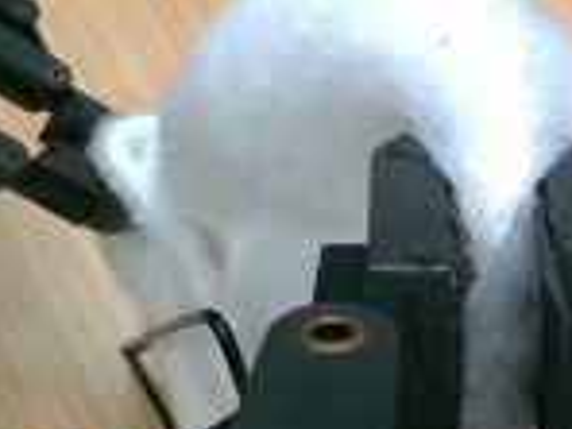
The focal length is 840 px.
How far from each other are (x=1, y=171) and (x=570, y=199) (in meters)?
0.192

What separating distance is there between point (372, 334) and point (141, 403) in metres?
0.291

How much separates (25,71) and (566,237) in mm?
213

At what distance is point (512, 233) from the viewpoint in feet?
0.297

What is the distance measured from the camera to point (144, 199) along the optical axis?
0.878ft

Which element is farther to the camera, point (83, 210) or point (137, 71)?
point (137, 71)

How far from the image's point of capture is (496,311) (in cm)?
8.9

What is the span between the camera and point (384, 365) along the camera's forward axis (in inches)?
2.60

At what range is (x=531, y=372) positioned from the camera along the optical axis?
0.090 meters

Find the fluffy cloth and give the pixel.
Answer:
[365,71]

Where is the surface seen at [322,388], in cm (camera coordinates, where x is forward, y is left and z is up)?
(6.4, -0.3, -1.3)

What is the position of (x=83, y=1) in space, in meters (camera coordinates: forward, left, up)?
(0.480, 0.111, 0.119)

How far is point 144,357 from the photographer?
0.357 metres

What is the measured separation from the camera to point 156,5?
479mm

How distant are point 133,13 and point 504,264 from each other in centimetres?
41.8

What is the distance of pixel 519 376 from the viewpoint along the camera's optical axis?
3.54 inches
